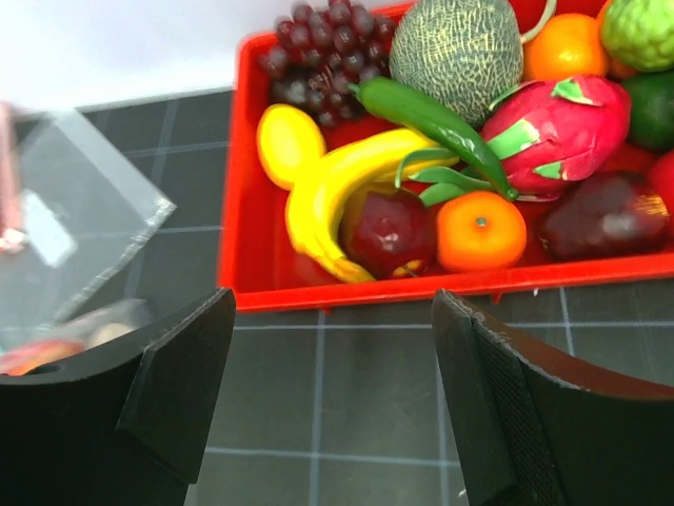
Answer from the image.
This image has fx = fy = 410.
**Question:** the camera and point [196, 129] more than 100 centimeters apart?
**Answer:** no

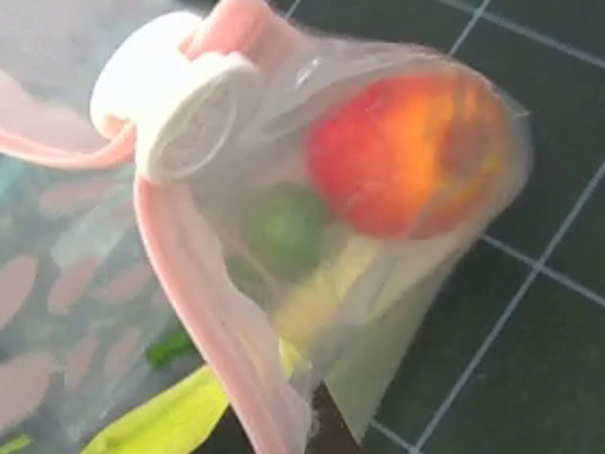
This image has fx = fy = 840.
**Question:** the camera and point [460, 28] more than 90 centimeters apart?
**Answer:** no

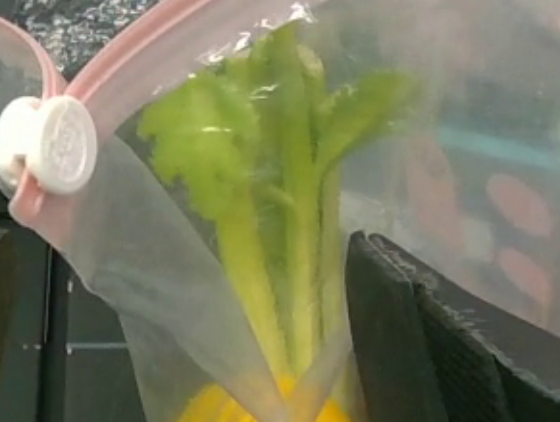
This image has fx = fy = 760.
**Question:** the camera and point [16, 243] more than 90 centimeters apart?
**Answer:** no

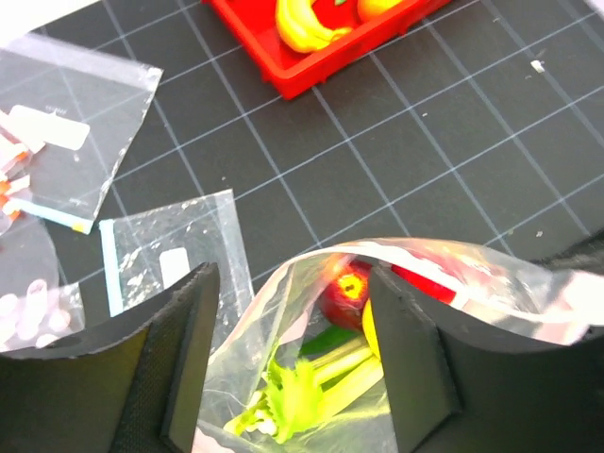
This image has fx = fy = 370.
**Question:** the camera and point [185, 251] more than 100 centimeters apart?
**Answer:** no

